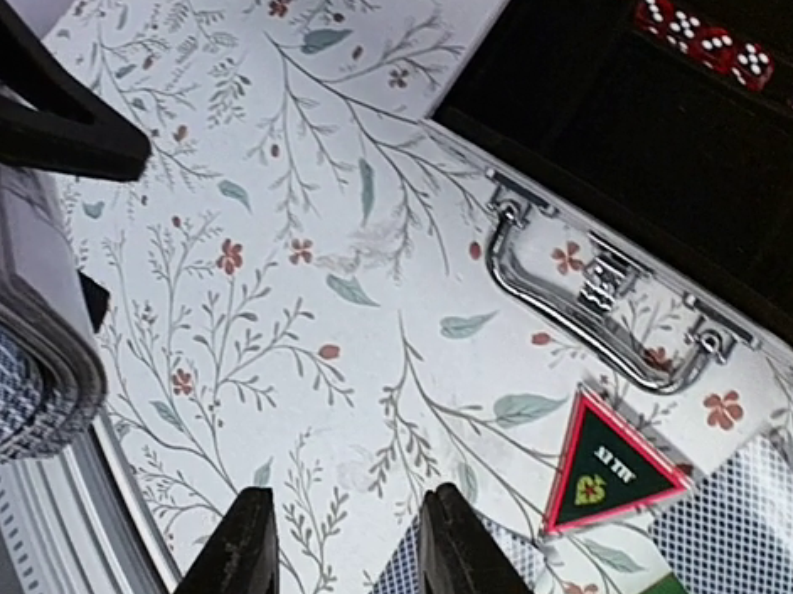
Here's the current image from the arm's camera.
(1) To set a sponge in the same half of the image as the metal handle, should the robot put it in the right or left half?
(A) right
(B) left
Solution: (A)
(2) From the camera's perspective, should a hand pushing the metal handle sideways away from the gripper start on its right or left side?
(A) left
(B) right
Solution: (A)
